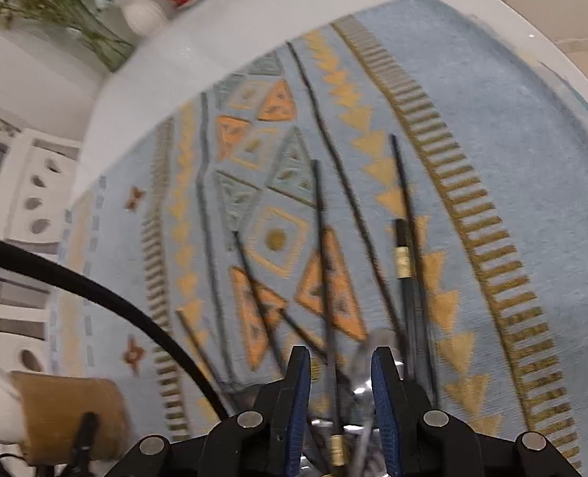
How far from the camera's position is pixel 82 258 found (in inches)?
15.30

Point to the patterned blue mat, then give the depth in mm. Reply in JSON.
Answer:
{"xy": [542, 165], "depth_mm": 160}

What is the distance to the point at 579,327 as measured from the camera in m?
0.121

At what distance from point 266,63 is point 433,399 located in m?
0.365

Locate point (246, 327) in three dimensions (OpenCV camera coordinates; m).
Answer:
(-0.035, 0.062, 0.222)

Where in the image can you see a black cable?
[68,282]

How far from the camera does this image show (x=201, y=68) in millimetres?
416

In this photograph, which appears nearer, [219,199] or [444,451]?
[444,451]

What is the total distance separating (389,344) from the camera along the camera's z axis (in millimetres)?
173

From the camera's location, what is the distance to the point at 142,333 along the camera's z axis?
0.274m

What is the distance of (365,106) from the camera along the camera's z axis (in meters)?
0.239

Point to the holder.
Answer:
(63, 407)

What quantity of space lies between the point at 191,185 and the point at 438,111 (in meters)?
0.229

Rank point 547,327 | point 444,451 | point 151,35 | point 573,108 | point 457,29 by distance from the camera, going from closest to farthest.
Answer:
point 444,451, point 547,327, point 573,108, point 457,29, point 151,35

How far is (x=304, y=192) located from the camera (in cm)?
23.6

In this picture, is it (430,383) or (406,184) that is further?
(406,184)

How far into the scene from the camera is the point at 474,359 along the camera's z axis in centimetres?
14.7

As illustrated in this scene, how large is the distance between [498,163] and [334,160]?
0.116m

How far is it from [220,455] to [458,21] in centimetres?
36.1

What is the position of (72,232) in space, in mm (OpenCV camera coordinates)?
(-365, -22, 443)
